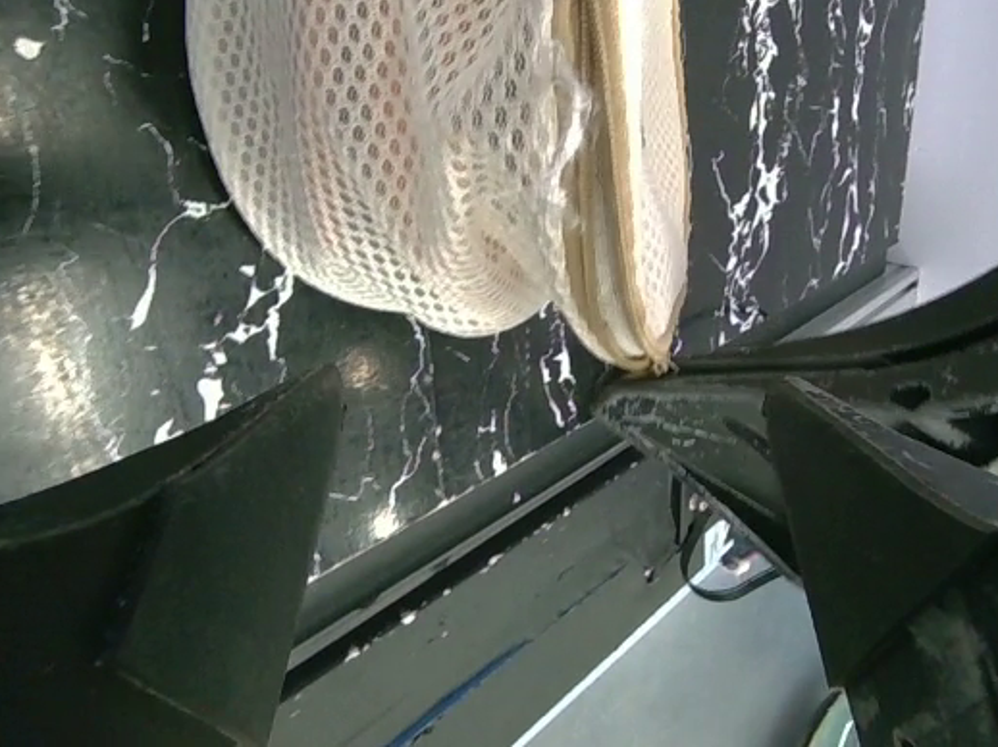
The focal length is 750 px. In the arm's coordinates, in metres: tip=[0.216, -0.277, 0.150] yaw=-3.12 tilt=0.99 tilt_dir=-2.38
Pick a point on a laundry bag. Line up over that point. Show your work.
Laundry bag: pixel (434, 6)
Going straight down, the gripper lands at: (237, 272)
Gap right in the picture ~ 0.006 m
Gap up in the picture ~ 0.074 m
Picture right, in the arm's axes = (cos(yaw), sin(yaw)) = (cos(-3.12), sin(-3.12)) = (-1.000, -0.022)
Picture up, in the arm's axes = (-sin(yaw), cos(yaw)) = (0.022, -1.000)
Move = gap right * picture right + gap up * picture up = 0.006 * (-1.000, -0.022) + 0.074 * (0.022, -1.000) = (-0.004, -0.074) m
New position = tip + move = (0.216, -0.277) + (-0.004, -0.074) = (0.212, -0.351) m
Length of the move = sqrt((-0.004)**2 + (-0.074)**2) = 0.074 m
Lined up already (within 0.02 m)? 0.074 >= 0.02, so no
